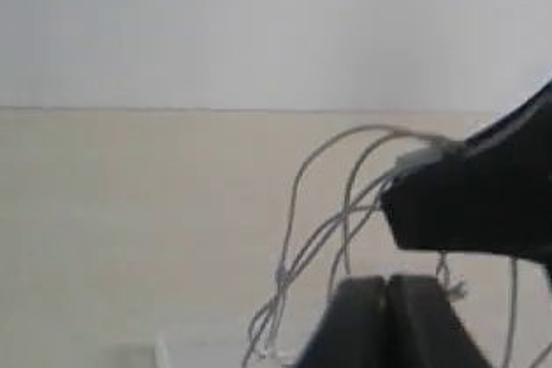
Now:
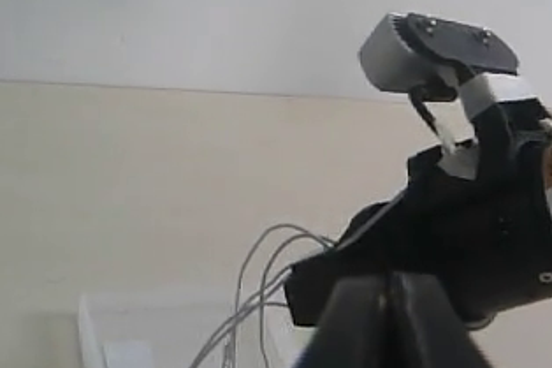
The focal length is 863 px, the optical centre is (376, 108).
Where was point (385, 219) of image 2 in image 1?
moved
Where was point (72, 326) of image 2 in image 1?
[150, 359]
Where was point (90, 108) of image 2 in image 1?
[162, 134]
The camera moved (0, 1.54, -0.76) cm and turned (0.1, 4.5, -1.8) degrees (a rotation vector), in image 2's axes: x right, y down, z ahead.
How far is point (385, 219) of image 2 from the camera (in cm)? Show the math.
Match in image 1: it moved, so can't triangulate
Depth ≈ 37.2 cm
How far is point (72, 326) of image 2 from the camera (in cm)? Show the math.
Match in image 1: (150, 359)
Lens distortion: small
With the camera's turn undone = (150, 359) rotated by (-0.1, -4.5, 1.8) degrees = (68, 358)
Disparity in y = 358 − 326 = 32 px
Pixels from centre = 358 − 108 = 250 px
Depth = (focal length × move down − pixels from centre × move ahead) ÷ disparity = (863 × 1.54 − 250 × (-0.76)) ÷ 32 = (1329.02 − (-190)) ÷ 32 = 1519.02 ÷ 32 = 47.5 cm
